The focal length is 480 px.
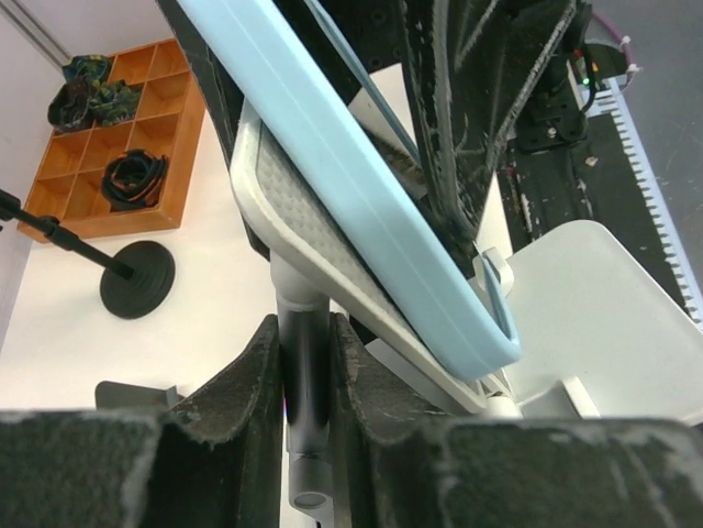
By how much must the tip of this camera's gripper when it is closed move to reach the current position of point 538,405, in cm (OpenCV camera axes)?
(5.9, 1.5, -3.1)

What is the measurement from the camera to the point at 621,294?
0.404 feet

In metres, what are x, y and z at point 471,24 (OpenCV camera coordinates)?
(0.027, -0.055, 0.112)

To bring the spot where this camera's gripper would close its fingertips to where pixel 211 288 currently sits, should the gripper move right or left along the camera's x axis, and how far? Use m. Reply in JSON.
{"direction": "left", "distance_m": 0.165}

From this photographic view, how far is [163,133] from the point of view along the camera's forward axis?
0.712 metres

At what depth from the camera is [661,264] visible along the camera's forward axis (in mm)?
468

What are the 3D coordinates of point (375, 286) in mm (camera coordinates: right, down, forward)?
(4, 4, 86)

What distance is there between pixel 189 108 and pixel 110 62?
0.229 meters

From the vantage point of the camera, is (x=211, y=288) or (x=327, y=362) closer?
(x=327, y=362)

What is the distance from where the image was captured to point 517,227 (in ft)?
1.724

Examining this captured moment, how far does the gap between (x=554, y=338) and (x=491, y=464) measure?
0.102 meters

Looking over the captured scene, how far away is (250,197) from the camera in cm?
7.0

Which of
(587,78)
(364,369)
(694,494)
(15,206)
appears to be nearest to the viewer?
(694,494)

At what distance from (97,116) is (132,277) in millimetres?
293

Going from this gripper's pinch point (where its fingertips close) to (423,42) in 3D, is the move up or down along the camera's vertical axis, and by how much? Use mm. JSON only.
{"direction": "up", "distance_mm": 64}

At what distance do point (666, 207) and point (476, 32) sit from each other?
18.58 inches

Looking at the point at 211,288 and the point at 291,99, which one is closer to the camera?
the point at 291,99

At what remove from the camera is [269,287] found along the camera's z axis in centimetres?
57.1

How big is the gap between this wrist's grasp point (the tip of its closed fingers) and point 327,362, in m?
0.036

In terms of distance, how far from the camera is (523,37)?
0.413ft

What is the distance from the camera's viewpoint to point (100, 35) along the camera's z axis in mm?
816

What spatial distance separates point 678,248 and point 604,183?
94 millimetres

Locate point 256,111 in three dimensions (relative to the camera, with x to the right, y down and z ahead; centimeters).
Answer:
(-1.6, -2.5, 7.7)

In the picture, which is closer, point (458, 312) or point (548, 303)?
point (458, 312)

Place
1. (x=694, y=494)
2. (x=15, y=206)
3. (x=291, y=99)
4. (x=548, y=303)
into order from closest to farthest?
(x=694, y=494) < (x=291, y=99) < (x=548, y=303) < (x=15, y=206)

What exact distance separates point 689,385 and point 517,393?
0.035m

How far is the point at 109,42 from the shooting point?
0.829m
